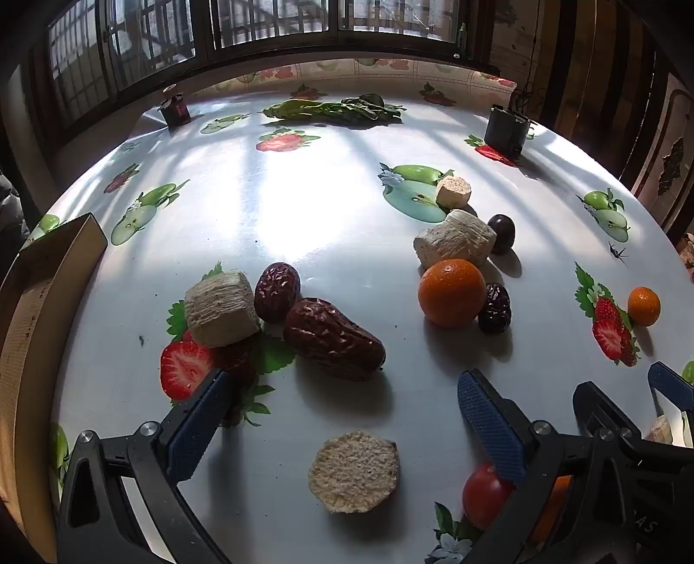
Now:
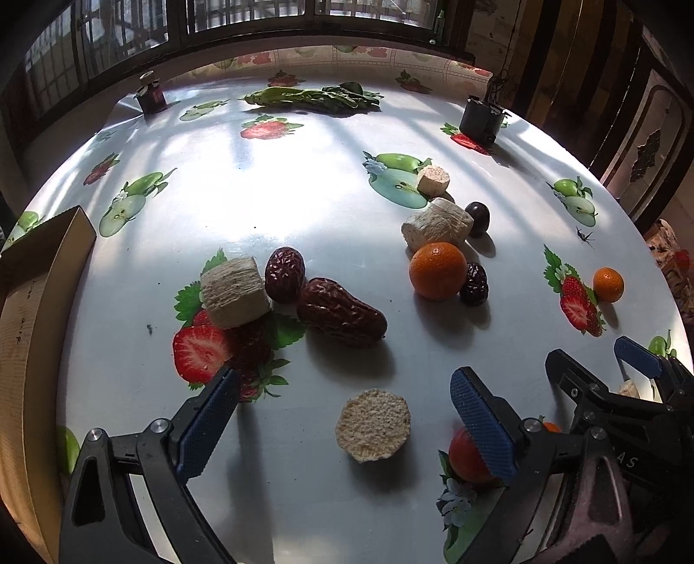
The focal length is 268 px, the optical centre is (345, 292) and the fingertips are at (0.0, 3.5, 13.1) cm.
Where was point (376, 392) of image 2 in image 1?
[360, 436]
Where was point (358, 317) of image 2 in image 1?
[348, 346]
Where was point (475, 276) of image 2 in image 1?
[495, 299]
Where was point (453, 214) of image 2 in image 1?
[472, 227]
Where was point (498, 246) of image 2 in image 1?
[524, 264]
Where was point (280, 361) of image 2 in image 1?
[264, 388]
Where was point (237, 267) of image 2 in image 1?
[221, 282]
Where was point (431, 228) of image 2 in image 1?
[446, 243]
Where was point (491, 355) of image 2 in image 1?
[510, 392]
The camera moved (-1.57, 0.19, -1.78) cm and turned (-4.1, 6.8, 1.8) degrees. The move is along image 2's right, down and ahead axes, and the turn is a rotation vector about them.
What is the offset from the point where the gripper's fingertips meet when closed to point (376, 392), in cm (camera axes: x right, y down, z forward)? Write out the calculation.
Match in image 1: (360, 436)
Lens distortion: large, but it has little effect on this depth
Corrected for the turn = (360, 436) rotated by (4.1, -6.8, -1.8) degrees = (332, 412)
Disparity in x = 332 - 376 = -44 px
Pixels from centre = 332 - 345 = -13 px
Depth = (focal length * move right - pixels from centre * move ahead) / disparity = (268 * (-1.57) - (-13) * (-1.78)) / (-44) = (-420.76 - 23.14) / (-44) = -443.9 / (-44) = 10.1 cm
Right of the camera: about 1.2 cm
Down from the camera: about 4.0 cm
Offset = (right, down, depth) - fingertips = (1.2, 4.0, 10.1) - (0.0, 3.5, 13.1) = (1.2, 0.5, -3.0) cm
Would closing now pinch that exact spot? maybe
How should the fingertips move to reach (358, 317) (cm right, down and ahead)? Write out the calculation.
Match in image 1: (348, 346)
Lens distortion: small
Corrected for the turn = (348, 346) rotated by (4.1, -6.8, -1.8) degrees = (318, 327)
Disparity in x = 318 - 358 = -40 px
Pixels from centre = 318 - 345 = -27 px
Depth = (focal length * move right - pixels from centre * move ahead) / disparity = (268 * (-1.57) - (-27) * (-1.78)) / (-40) = (-420.76 - 48.06) / (-40) = -468.82 / (-40) = 11.7 cm
Right of the camera = (x - centre x) * depth / focal length = (358 - 345) * 11.7 / 268 = 0.6 cm
Down from the camera = (y - centre y) * depth / focal length = (317 - 292) * 11.7 / 268 = 1.1 cm
Offset = (right, down, depth) - fingertips = (0.6, 1.1, 11.7) - (0.0, 3.5, 13.1) = (0.6, -2.4, -1.4) cm
Would closing now pinch that exact spot? no
